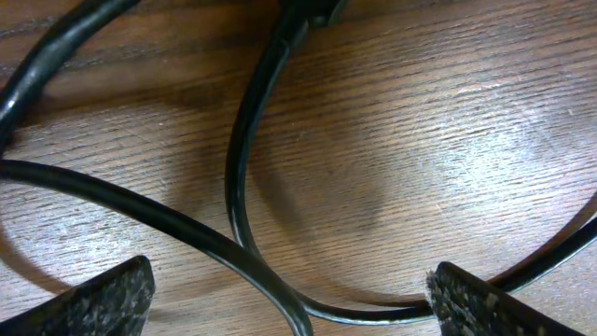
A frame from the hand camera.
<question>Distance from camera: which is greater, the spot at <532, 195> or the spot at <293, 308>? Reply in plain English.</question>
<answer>The spot at <532, 195>, it's more distant.</answer>
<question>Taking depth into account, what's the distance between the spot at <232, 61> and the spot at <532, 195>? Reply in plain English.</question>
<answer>It's about 11.6 cm.</answer>
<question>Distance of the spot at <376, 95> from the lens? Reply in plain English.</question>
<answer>It's 8.9 cm away.</answer>
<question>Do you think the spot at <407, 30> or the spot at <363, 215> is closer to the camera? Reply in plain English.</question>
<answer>Pretty sure it's the spot at <407, 30>.</answer>
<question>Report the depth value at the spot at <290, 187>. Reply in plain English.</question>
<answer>10.2 cm from the camera.</answer>
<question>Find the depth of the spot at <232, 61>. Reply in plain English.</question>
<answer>I'd estimate 8.1 cm.</answer>
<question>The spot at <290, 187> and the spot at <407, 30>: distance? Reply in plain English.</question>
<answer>Close to 5.8 cm.</answer>
